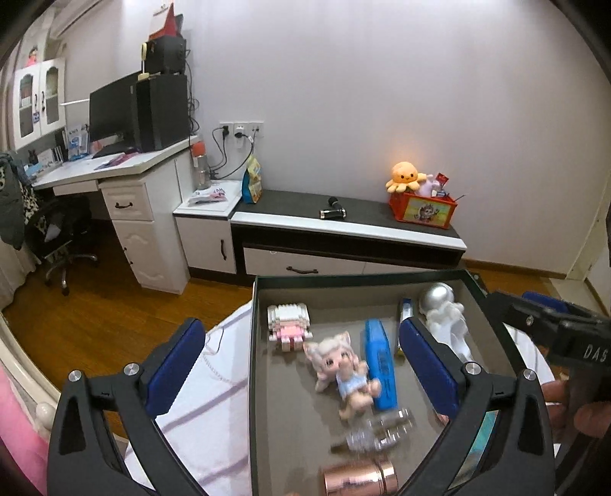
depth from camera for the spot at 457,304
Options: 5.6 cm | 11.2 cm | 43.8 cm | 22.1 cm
22.1 cm
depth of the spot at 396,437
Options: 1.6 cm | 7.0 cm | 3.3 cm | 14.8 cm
14.8 cm
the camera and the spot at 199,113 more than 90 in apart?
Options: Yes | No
No
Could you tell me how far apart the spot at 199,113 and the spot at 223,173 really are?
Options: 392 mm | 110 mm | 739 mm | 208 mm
392 mm
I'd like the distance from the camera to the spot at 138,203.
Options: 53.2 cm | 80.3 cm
80.3 cm
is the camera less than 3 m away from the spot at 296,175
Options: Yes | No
Yes
